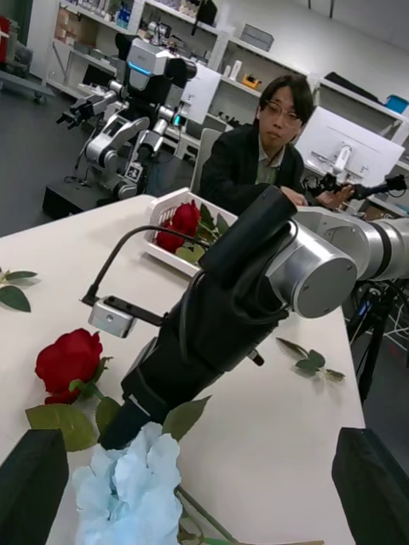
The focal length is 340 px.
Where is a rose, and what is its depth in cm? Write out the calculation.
Location: (78, 354)
Edge pixels: (39, 376), (98, 359)
Span in the image = √((98 − 39)² + (376 − 359)²) = 61 px
True span ≈ 6.4 cm
Distance from the camera = focal length × true span / span in the image = 340 × 6.4 / 61 = 35.7 cm
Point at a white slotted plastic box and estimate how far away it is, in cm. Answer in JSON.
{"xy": [158, 210], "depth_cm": 76.6}
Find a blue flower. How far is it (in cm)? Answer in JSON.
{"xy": [136, 492], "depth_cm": 23.0}
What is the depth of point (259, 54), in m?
5.294
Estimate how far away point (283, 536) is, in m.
0.360
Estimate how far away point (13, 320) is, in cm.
45.5
